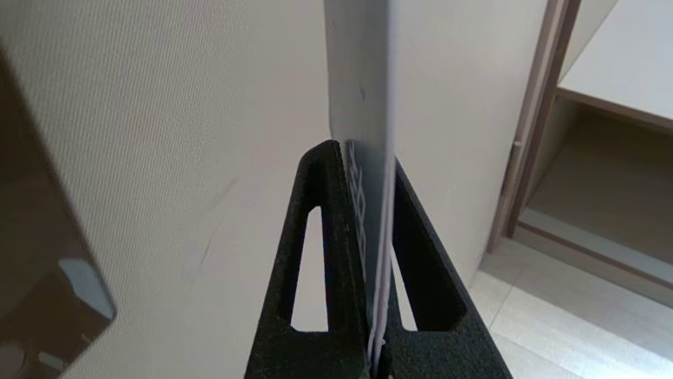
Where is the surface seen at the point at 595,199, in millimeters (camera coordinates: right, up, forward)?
(539, -20, 1220)

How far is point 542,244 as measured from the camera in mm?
1176

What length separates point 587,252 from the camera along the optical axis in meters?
1.138

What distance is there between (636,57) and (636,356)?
1.748ft

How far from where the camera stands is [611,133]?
1.355m

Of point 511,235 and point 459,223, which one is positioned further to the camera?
point 511,235

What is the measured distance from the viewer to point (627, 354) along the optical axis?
104.0 cm

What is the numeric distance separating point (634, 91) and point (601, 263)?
0.342 meters

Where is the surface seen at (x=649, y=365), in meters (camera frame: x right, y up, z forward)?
(0.546, -0.309, 1.028)

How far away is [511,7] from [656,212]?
0.721 metres

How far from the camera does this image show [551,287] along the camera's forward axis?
3.716 ft

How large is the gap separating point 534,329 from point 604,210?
313mm

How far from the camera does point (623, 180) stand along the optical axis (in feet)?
4.120

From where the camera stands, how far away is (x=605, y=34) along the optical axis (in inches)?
43.25

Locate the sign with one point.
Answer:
(356, 38)

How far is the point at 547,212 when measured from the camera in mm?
1196
